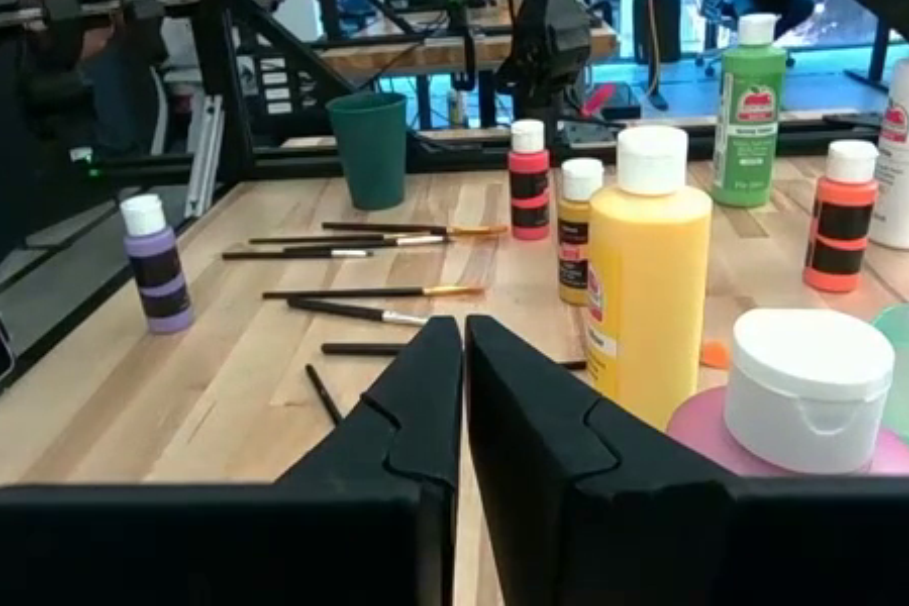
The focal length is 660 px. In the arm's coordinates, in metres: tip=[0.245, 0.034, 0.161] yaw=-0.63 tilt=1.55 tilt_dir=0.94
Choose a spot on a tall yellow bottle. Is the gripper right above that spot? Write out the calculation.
Tall yellow bottle: at (649, 213)
Going straight down, the gripper lands: below the image
Error right in the image ≈ 0.079 m
Error up in the image ≈ 0.150 m
Image right, in the arm's axes = (cos(yaw), sin(yaw)) = (cos(-0.63), sin(-0.63)) = (0.808, -0.589)
Image up, in the arm's axes = (-sin(yaw), cos(yaw)) = (0.589, 0.808)
Move = error right × image right + error up × image up = 0.079 × (0.808, -0.589) + 0.150 × (0.589, 0.808) = (0.152, 0.075) m
New position = tip + move = (0.245, 0.034) + (0.152, 0.075) = (0.397, 0.109) m
Length of the move = √(0.152² + 0.075²) = 0.169 m
Lined up (within 0.02 m)? 0.169 ≥ 0.02, so no
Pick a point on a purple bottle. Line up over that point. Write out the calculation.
Purple bottle: at (152, 239)
Going straight down, the gripper lands: below the image
Error right in the image ≈ -0.204 m
Error up in the image ≈ 0.330 m
Image right, in the arm's axes = (cos(yaw), sin(yaw)) = (cos(-0.63), sin(-0.63)) = (0.808, -0.589)
Image up, in the arm's axes = (-sin(yaw), cos(yaw)) = (0.589, 0.808)
Move = error right × image right + error up × image up = -0.204 × (0.808, -0.589) + 0.330 × (0.589, 0.808) = (0.030, 0.387) m
New position = tip + move = (0.245, 0.034) + (0.030, 0.387) = (0.275, 0.421) m
Length of the move = √(0.030² + 0.387²) = 0.388 m
Lined up before moving (within 0.02 m)? 0.388 ≥ 0.02, so no
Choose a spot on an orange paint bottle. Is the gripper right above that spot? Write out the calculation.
Orange paint bottle: at (847, 184)
Going straight down, the gripper lands: below the image
Error right in the image ≈ 0.260 m
Error up in the image ≈ 0.310 m
Image right, in the arm's axes = (cos(yaw), sin(yaw)) = (cos(-0.63), sin(-0.63)) = (0.808, -0.589)
Image up, in the arm's axes = (-sin(yaw), cos(yaw)) = (0.589, 0.808)
Move = error right × image right + error up × image up = 0.260 × (0.808, -0.589) + 0.310 × (0.589, 0.808) = (0.393, 0.097) m
New position = tip + move = (0.245, 0.034) + (0.393, 0.097) = (0.638, 0.131) m
Length of the move = √(0.393² + 0.097²) = 0.405 m
Lined up (within 0.02 m)? 0.405 ≥ 0.02, so no
